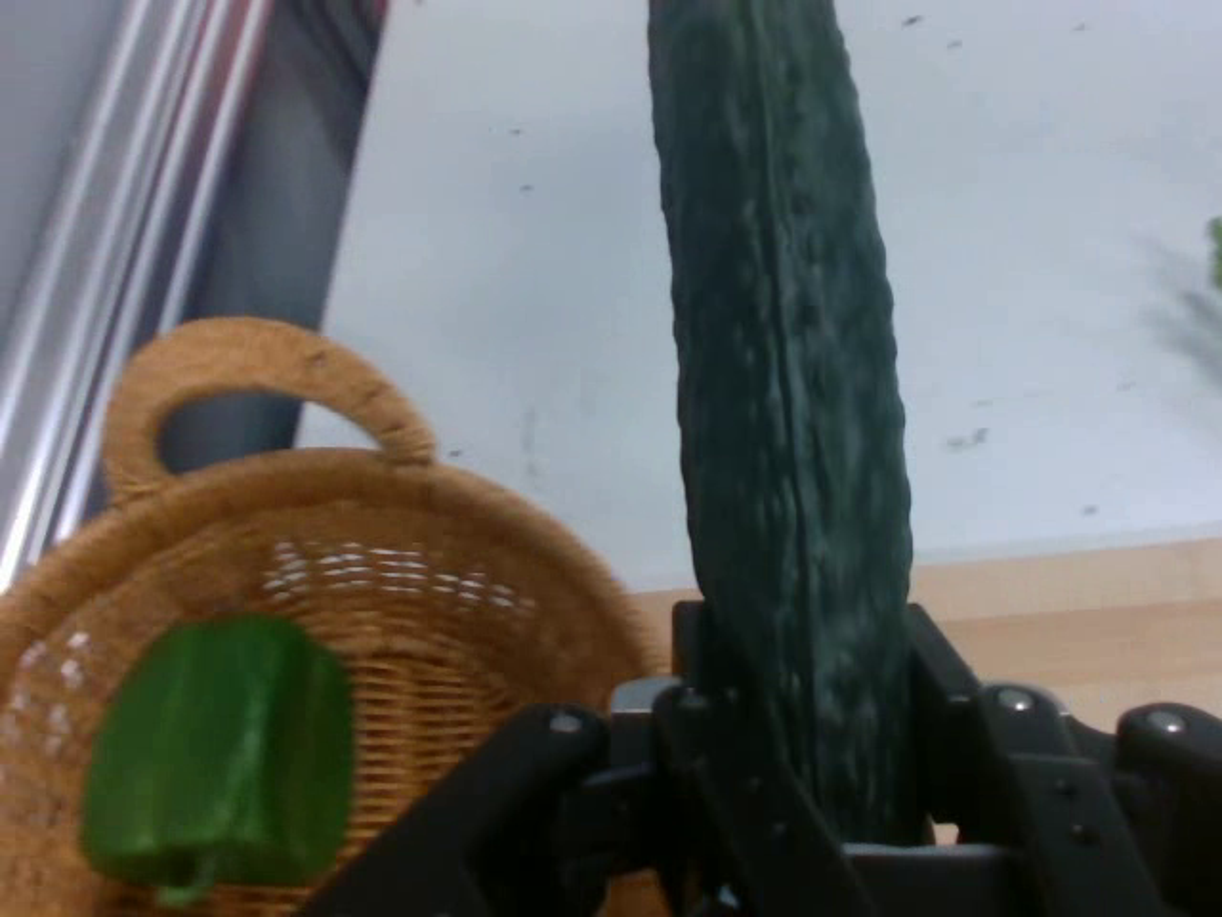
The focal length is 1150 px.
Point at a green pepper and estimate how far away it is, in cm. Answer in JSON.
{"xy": [220, 755], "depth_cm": 33.6}
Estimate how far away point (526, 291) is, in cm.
48.6
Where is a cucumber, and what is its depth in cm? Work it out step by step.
Pixel: (783, 480)
Edges: (679, 430), (904, 412)
Span in pixels = √((904 − 679)² + (430 − 412)²) = 226 px
True span ≈ 3.1 cm
Distance = focal length × true span ÷ span in pixels = 1150 × 3.1 ÷ 226 = 15.8 cm
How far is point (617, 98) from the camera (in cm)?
51.9
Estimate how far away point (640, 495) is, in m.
0.433
